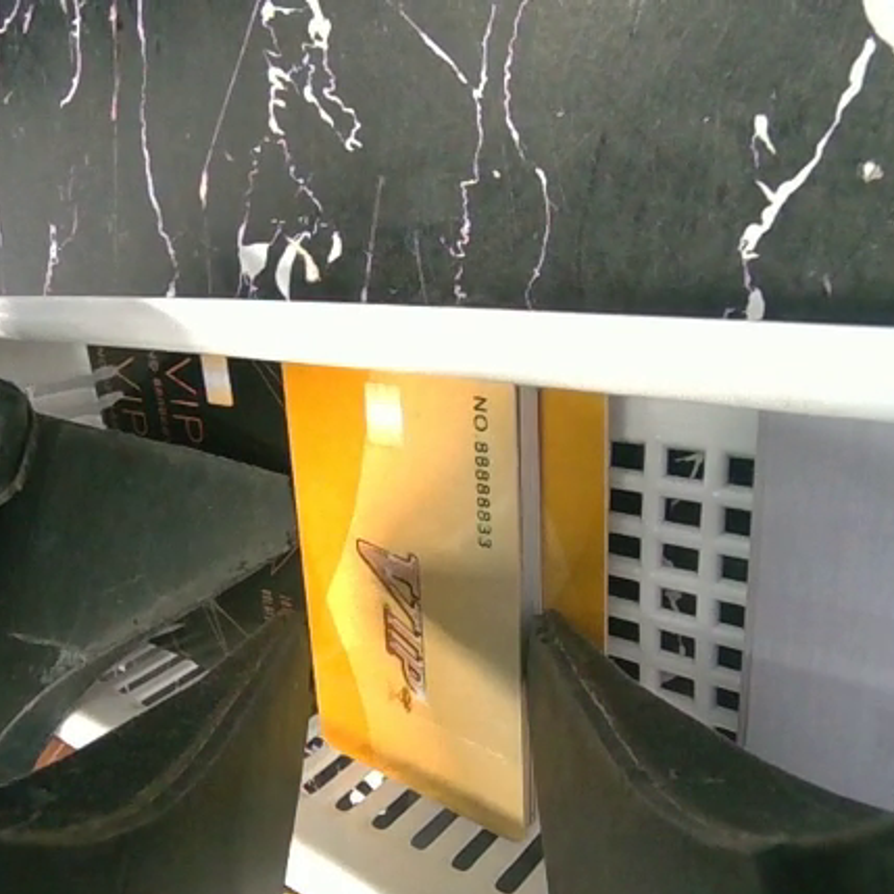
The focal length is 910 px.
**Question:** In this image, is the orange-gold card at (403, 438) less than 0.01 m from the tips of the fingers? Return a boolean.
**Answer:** False

